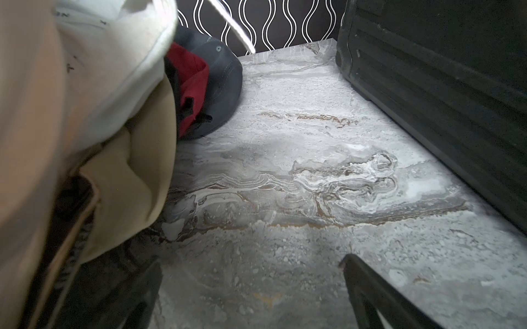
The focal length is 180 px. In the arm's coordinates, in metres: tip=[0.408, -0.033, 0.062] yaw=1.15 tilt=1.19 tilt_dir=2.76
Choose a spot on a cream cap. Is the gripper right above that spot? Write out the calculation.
Cream cap: at (85, 85)
Spot straight below the gripper: (262, 285)
Offset right in the picture ≈ -0.077 m
Offset up in the picture ≈ 0.057 m
Picture right, in the arm's axes = (cos(yaw), sin(yaw)) = (cos(1.15), sin(1.15)) = (0.408, 0.913)
Picture up, in the arm's axes = (-sin(yaw), cos(yaw)) = (-0.913, 0.408)
Move = offset right × picture right + offset up × picture up = -0.077 × (0.408, 0.913) + 0.057 × (-0.913, 0.408) = (-0.083, -0.047) m
Target = tip + move = (0.408, -0.033) + (-0.083, -0.047) = (0.325, -0.080) m
Distance to move = √((-0.083)² + (-0.047)²) = 0.095 m
Lined up (within 0.02 m)? 0.095 ≥ 0.02, so no
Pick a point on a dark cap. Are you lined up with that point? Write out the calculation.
Dark cap: at (220, 80)
Spot straight below the gripper: (262, 285)
Offset right in the picture ≈ -0.054 m
Offset up in the picture ≈ 0.222 m
Picture right, in the arm's axes = (cos(yaw), sin(yaw)) = (cos(1.15), sin(1.15)) = (0.408, 0.913)
Picture up, in the arm's axes = (-sin(yaw), cos(yaw)) = (-0.913, 0.408)
Move = offset right × picture right + offset up × picture up = -0.054 × (0.408, 0.913) + 0.222 × (-0.913, 0.408) = (-0.225, 0.041) m
Target = tip + move = (0.408, -0.033) + (-0.225, 0.041) = (0.183, 0.008) m
Distance to move = √((-0.225)² + 0.041²) = 0.229 m
Lined up (within 0.02 m)? 0.229 ≥ 0.02, so no
